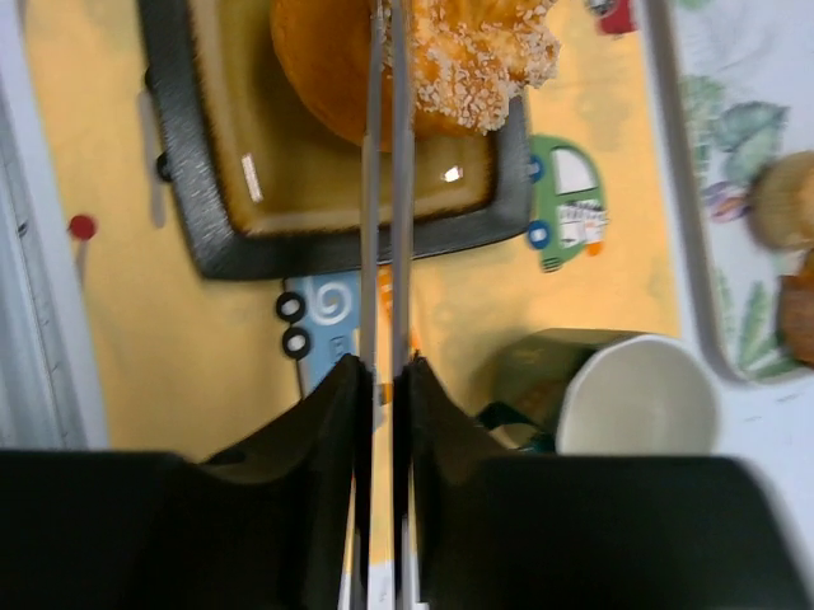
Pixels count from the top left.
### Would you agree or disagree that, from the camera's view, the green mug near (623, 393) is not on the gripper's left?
agree

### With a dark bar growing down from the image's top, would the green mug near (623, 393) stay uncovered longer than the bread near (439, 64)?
yes

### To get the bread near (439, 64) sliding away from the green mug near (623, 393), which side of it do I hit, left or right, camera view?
right

